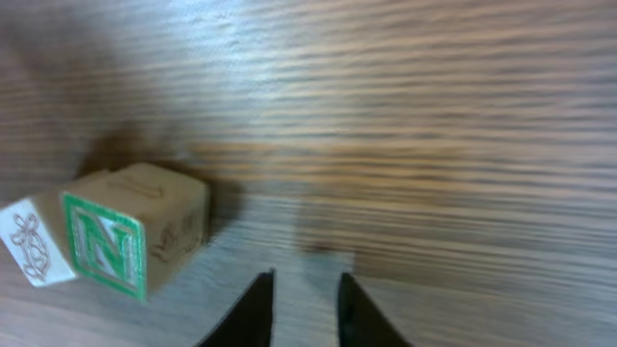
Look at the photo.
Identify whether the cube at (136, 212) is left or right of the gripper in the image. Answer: Left
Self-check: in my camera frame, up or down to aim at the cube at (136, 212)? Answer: Up
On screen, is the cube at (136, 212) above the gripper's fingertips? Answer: Yes
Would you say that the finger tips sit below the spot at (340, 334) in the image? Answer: No
